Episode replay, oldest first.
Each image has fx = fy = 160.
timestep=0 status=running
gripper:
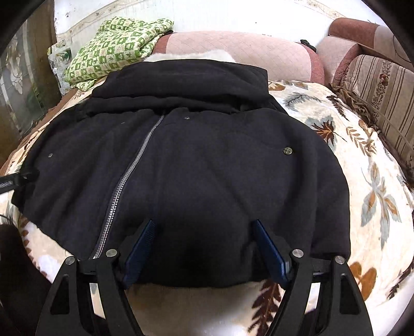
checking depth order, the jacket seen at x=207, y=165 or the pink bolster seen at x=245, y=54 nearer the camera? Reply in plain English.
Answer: That would be the jacket.
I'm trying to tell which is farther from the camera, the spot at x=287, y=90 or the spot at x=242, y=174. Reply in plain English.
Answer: the spot at x=287, y=90
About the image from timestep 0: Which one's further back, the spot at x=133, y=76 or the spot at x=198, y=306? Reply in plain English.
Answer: The more distant is the spot at x=133, y=76.
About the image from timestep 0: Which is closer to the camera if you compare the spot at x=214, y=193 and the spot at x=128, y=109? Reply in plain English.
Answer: Pretty sure it's the spot at x=214, y=193.
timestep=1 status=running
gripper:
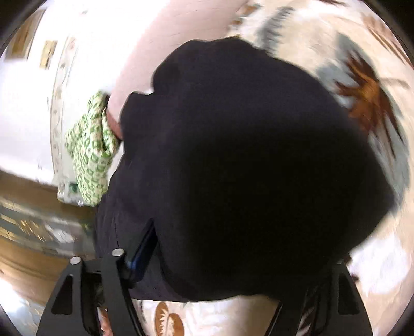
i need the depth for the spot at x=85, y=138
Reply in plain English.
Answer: Maybe 486 mm.
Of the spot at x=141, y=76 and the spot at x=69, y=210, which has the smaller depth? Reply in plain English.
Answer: Pretty sure it's the spot at x=141, y=76.
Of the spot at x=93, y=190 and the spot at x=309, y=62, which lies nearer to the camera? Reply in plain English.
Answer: The nearer one is the spot at x=309, y=62.
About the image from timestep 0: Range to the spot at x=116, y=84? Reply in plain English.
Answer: Roughly 268 mm from the viewpoint.
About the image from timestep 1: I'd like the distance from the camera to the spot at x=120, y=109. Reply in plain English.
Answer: Roughly 473 mm from the viewpoint.
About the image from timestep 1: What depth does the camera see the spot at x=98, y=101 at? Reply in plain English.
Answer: The depth is 547 mm.
